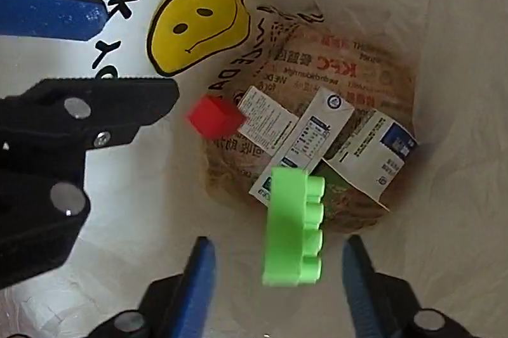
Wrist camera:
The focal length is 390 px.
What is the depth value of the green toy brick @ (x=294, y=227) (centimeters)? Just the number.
14
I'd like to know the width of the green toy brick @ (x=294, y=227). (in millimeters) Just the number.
20
